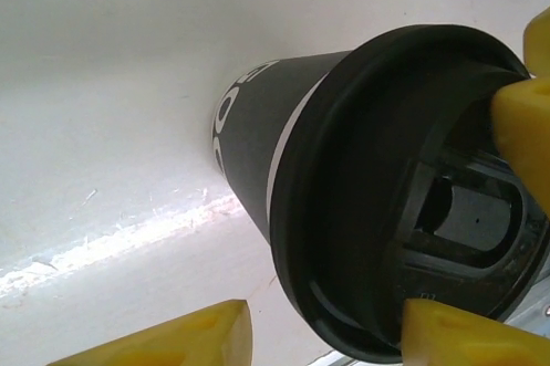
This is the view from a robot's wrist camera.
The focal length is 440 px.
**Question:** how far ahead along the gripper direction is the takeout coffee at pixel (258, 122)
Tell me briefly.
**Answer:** Approximately 0.050 m.

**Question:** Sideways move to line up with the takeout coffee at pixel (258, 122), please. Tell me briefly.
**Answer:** From here, 0.020 m left.

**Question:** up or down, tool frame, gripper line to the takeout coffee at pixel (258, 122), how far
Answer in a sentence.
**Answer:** The takeout coffee at pixel (258, 122) is 0.027 m up.

